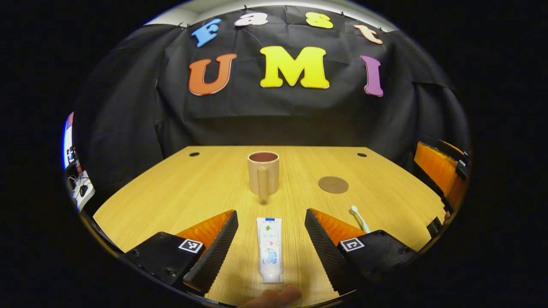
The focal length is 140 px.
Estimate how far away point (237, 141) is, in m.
0.669
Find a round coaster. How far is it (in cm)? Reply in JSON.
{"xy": [332, 184], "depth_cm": 32.7}
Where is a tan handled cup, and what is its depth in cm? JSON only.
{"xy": [267, 168], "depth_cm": 27.8}
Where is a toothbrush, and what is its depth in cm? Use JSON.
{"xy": [352, 208], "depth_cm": 22.1}
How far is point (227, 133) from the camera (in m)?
0.651
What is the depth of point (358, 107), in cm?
54.7
